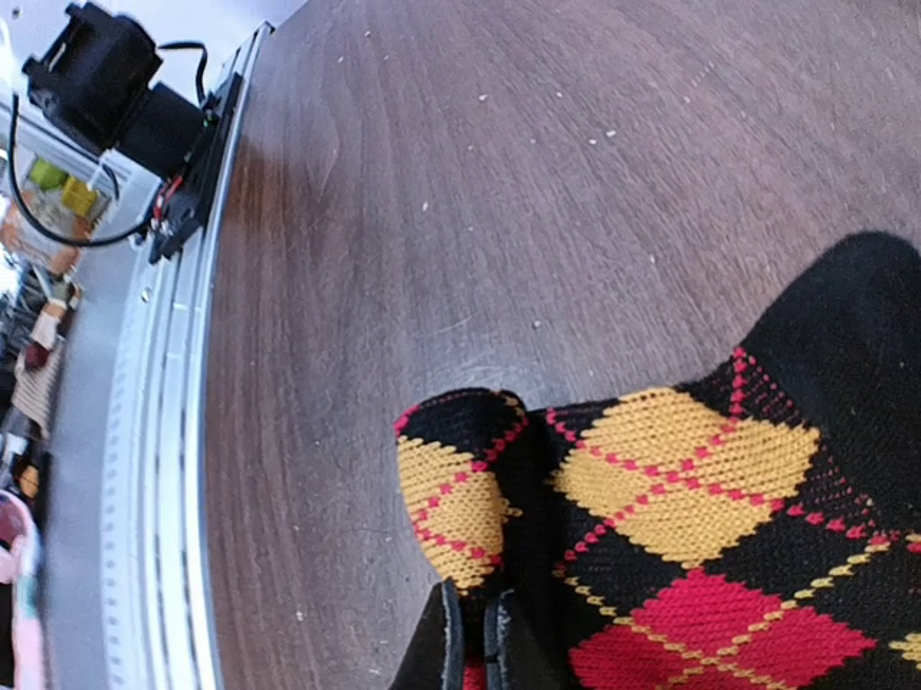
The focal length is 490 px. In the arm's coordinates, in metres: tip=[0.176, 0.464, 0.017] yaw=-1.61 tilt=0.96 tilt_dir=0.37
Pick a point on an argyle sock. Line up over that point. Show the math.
Argyle sock: at (711, 532)
Spot straight below the gripper: (497, 599)
Gap right in the image: about 0.048 m
Gap up in the image: about 0.011 m
Image right, in the arm's axes = (cos(yaw), sin(yaw)) = (cos(-1.61), sin(-1.61)) = (-0.039, -0.999)
Image up, in the arm's axes = (-sin(yaw), cos(yaw)) = (0.999, -0.039)
Move = gap right * image right + gap up * image up = 0.048 * (-0.039, -0.999) + 0.011 * (0.999, -0.039) = (0.009, -0.048) m
Target = tip + move = (0.176, 0.464) + (0.009, -0.048) = (0.185, 0.416) m
Distance to move = sqrt(0.009^2 + (-0.048)^2) = 0.049 m
Lined up already (within 0.02 m)? 0.049 >= 0.02, so no
